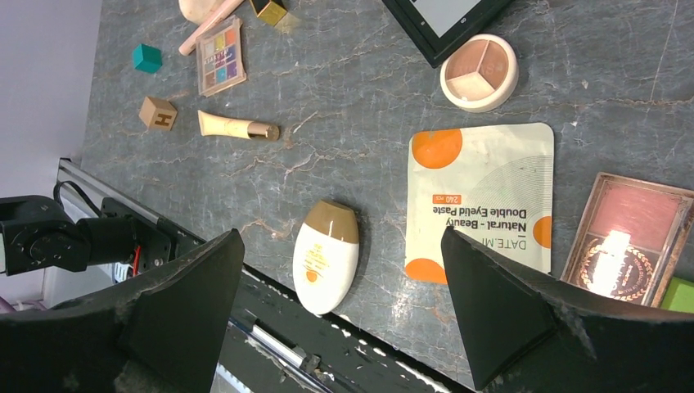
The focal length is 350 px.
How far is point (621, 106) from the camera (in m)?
0.206
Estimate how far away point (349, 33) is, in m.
0.311
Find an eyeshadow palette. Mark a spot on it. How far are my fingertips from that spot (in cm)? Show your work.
Where the fingertips would meet: pixel (341, 237), depth ~ 15.0 cm
Eyeshadow palette: pixel (218, 44), depth ~ 40.3 cm
Ahead = object depth - fingertip depth = 40.3 - 15.0 = 25.3 cm
Right of the fingertips ~ -14.4 cm
Down from the fingertips ~ -19.2 cm
Total distance = sqrt(ahead**2 + right**2 + down**2) = sqrt(25.3**2 + (-14.4)**2 + (-19.2)**2) = 34.9 cm
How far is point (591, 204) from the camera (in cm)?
20.7
